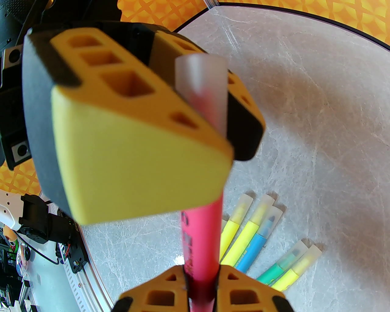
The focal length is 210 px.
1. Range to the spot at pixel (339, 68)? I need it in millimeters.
241mm
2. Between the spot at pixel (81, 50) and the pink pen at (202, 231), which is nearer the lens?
the spot at pixel (81, 50)
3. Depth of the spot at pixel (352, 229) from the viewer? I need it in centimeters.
16.8cm
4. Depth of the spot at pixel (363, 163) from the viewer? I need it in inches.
7.3in
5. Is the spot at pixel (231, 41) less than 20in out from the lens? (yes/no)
yes
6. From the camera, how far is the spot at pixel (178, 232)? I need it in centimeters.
26.8cm
